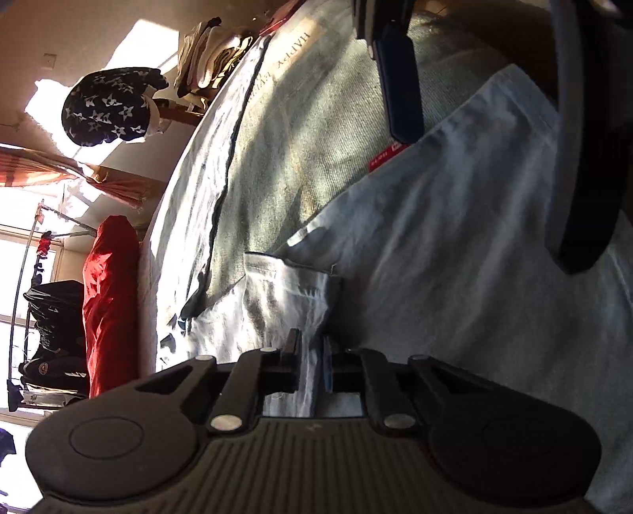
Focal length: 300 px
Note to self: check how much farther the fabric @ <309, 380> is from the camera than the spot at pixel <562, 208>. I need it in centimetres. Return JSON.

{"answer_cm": 7.3}

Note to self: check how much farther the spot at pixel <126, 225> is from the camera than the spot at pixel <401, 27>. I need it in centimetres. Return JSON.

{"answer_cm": 70.9}

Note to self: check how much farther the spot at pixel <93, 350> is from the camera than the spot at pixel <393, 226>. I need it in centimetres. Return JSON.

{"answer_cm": 47.6}

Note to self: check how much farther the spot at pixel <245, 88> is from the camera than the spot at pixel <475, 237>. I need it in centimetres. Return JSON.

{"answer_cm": 22.3}

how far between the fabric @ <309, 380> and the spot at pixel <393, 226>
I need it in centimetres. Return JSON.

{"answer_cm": 9.3}

